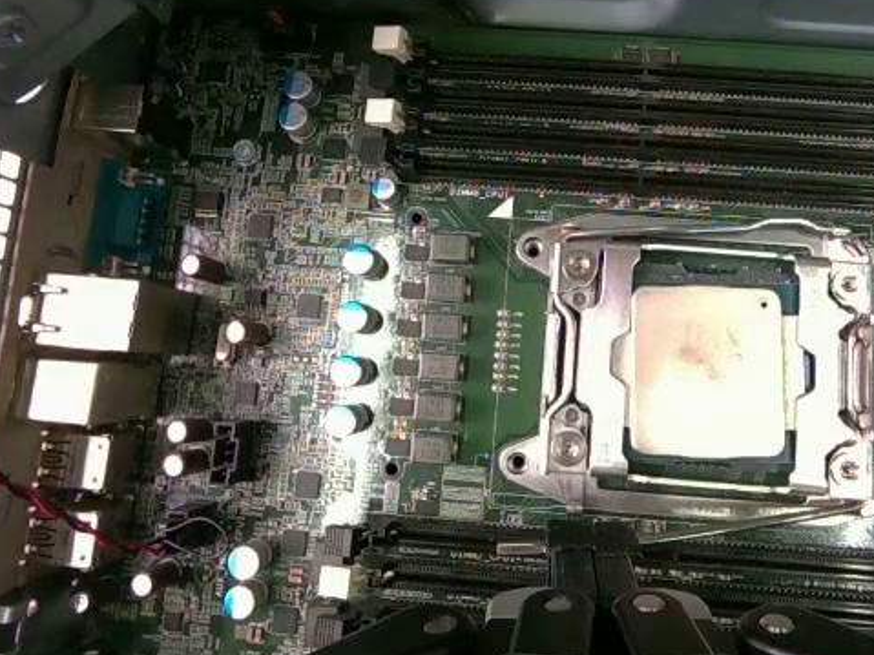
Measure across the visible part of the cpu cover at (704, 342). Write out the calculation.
True span ≈ 7.4 cm
Endpoints: (701, 514), (707, 224)
Apparent span = √((707 − 701)² + (514 − 224)²) = 290 px
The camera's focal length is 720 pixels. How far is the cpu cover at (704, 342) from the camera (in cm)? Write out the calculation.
Distance from the camera = focal length × true span ÷ apparent span = 720 × 7.4 ÷ 290 = 18.4 cm
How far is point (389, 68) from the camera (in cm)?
18.4
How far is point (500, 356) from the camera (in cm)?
18.9
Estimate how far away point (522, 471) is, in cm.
18.3
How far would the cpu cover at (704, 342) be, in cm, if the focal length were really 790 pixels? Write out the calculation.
Distance from the camera = focal length × true span ÷ apparent span = 790 × 7.4 ÷ 290 = 20.2 cm
